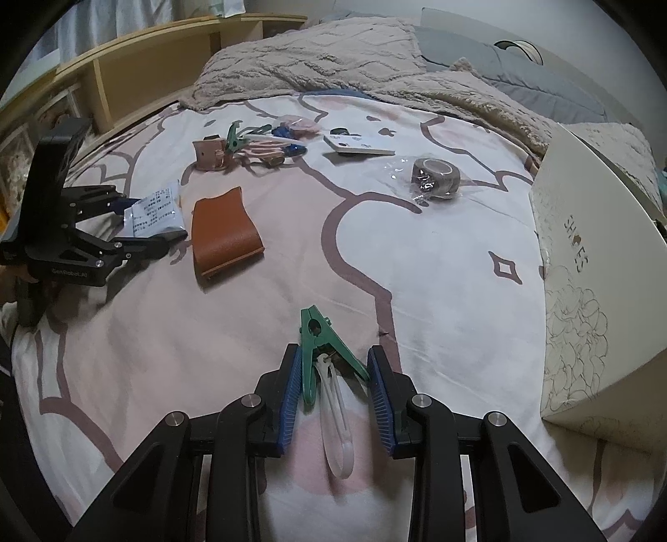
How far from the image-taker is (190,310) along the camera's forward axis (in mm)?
143

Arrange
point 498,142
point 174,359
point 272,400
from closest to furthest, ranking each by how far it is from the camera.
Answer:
point 272,400 < point 174,359 < point 498,142

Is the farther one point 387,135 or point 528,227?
point 387,135

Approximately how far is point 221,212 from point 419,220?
15.9cm

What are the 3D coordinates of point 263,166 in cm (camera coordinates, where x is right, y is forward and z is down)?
(-8.2, 26.2, -13.7)

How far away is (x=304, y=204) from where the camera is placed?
0.694 ft

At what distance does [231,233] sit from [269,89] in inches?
21.03

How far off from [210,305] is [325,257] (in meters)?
0.082

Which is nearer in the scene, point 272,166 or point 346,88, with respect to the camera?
point 272,166

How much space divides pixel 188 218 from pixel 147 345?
12.6 centimetres

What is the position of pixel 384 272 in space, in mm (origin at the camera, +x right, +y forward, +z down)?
(31, 165, -10)

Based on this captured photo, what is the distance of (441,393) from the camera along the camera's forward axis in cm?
11.7

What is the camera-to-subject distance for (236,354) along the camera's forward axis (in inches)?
5.04

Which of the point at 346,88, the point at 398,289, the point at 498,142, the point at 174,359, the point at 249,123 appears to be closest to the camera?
the point at 174,359

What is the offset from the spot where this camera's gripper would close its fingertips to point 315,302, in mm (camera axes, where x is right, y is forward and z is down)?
(-13, 21, -27)

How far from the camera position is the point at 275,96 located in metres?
0.470

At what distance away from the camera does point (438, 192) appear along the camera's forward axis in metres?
0.206

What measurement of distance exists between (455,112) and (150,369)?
1.768ft

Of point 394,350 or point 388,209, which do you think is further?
point 388,209

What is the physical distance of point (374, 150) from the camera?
0.858 ft

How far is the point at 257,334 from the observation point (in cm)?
13.6

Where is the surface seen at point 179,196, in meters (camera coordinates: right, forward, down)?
(-0.154, 0.209, -0.089)

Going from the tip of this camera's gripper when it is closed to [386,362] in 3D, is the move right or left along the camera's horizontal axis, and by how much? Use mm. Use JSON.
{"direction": "right", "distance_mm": 20}

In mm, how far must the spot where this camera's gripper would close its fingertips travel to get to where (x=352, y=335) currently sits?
15

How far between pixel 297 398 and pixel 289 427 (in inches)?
0.78

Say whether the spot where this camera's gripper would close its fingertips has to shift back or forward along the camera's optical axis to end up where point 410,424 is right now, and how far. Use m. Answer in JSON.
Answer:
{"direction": "back", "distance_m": 0.058}

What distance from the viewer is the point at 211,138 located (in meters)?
0.276
